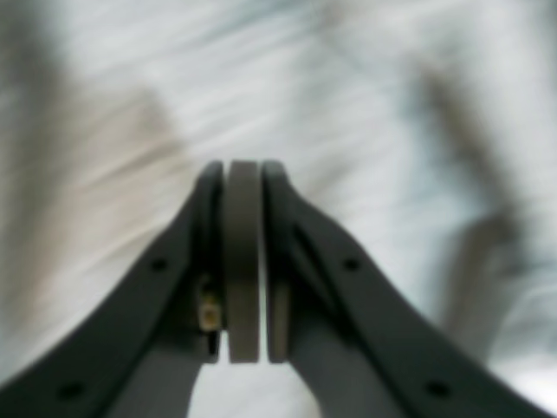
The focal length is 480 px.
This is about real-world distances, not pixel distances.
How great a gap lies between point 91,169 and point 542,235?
17.3cm

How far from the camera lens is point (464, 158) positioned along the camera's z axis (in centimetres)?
18.4

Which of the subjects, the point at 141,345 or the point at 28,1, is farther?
the point at 28,1

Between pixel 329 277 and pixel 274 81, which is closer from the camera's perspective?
pixel 329 277

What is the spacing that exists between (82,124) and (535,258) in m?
0.179

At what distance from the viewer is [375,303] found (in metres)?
0.074

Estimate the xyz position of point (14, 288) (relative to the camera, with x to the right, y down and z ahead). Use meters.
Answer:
(-0.101, 0.030, 0.175)

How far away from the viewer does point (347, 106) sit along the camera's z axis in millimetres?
182

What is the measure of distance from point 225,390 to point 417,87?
0.449 ft

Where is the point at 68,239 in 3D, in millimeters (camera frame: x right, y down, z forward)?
(-80, 12, 175)

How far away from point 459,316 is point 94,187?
5.77 inches

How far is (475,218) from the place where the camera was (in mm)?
183

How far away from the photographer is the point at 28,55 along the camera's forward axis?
17.6cm

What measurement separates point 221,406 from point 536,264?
5.20 inches

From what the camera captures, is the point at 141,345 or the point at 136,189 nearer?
the point at 141,345

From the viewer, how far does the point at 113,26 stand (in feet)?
0.582

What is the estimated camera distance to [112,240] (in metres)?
0.176

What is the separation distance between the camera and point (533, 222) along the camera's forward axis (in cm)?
18.5

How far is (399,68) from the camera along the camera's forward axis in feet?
0.599

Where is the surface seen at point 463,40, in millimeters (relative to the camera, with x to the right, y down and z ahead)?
(69, -63, 184)

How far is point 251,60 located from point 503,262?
0.402 ft
